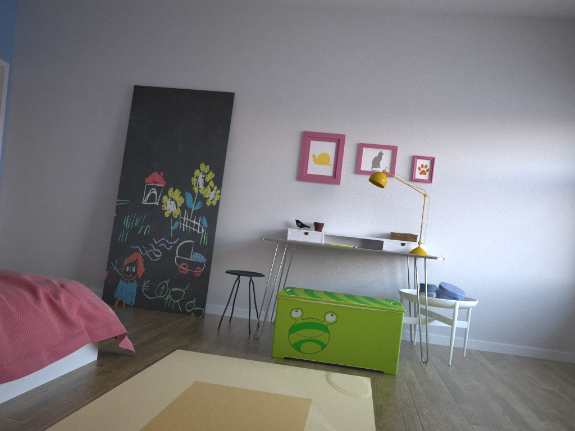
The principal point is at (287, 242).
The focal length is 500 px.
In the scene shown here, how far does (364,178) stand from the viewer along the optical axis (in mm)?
4350

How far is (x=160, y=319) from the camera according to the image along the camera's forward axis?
13.2 feet

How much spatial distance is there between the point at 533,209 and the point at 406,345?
5.13 ft

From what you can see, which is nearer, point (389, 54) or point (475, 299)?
point (475, 299)

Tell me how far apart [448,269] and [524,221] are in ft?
2.41

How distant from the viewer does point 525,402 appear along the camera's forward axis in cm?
283

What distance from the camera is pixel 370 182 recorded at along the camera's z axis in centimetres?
401

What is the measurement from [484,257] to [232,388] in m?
2.67

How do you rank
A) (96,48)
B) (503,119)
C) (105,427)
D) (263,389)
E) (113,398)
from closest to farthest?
(105,427) → (113,398) → (263,389) → (503,119) → (96,48)

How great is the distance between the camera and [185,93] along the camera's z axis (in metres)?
4.53

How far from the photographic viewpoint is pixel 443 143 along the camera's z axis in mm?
4258

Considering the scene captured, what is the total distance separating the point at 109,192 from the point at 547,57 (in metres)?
4.03

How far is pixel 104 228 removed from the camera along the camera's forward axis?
468 centimetres

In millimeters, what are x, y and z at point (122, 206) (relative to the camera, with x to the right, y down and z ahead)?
(-1498, -327, 4504)

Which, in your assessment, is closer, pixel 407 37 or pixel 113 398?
pixel 113 398

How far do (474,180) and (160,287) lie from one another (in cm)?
286

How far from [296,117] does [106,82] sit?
6.02ft

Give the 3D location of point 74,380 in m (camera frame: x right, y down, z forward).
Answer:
(-1.01, 0.65, 2.36)

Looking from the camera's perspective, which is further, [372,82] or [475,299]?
[372,82]

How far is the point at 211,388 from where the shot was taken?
96.6 inches

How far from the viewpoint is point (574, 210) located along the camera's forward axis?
162 inches

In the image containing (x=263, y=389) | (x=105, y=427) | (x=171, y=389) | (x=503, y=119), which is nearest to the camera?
(x=105, y=427)

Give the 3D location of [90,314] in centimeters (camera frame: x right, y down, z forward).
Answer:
(-97, 36, 246)
